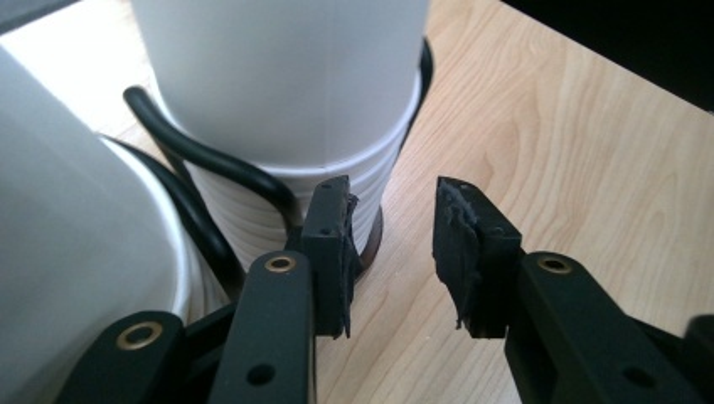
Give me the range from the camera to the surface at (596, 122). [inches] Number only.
12.6
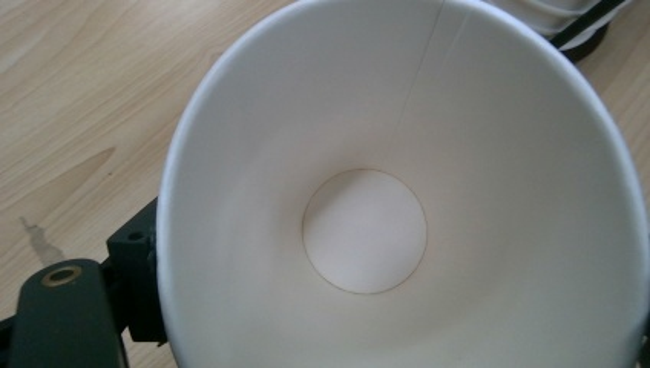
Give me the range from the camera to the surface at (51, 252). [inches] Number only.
6.1
